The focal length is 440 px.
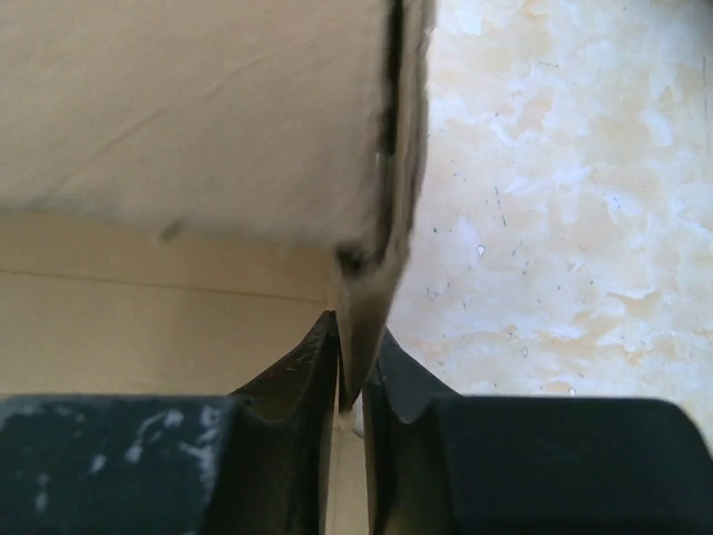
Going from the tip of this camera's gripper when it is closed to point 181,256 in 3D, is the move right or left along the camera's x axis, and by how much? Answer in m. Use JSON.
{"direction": "left", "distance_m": 0.087}

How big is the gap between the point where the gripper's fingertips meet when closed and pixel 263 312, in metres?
0.08

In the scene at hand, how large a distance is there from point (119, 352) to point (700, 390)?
11.34 inches

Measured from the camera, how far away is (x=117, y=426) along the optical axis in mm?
33

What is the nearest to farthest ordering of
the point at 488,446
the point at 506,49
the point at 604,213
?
the point at 488,446, the point at 604,213, the point at 506,49

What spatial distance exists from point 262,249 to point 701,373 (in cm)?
23.1

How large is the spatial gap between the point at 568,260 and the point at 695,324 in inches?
2.81

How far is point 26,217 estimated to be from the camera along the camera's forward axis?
0.738 feet

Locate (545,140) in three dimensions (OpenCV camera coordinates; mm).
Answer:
(108, -74, 248)

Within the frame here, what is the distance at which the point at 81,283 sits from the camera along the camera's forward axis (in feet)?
0.72

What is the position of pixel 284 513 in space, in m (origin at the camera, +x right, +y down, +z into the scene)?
(-0.010, 0.034, 0.061)

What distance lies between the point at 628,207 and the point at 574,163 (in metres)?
0.04

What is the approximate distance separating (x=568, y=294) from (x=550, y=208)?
48 mm

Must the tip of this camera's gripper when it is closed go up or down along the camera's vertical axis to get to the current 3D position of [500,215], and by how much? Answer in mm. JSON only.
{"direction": "up", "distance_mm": 50}

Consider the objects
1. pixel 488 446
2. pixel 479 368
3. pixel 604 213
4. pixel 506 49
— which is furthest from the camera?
pixel 506 49

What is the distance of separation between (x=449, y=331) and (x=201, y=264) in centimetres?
13.1

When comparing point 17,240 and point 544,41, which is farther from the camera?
point 544,41

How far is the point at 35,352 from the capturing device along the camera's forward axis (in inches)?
8.34

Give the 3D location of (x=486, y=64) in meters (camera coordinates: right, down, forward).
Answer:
(0.078, -0.125, 0.261)

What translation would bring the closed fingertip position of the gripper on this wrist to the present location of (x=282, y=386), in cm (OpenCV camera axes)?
(-1.1, 0.3, -6.2)

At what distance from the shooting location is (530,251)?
0.23 meters

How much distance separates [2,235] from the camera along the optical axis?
0.22 meters

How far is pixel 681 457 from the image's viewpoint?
3.2 cm

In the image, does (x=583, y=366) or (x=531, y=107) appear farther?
(x=531, y=107)

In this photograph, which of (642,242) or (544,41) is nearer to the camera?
(642,242)

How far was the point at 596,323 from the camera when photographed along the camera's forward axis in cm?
22.2

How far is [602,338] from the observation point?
0.22 metres
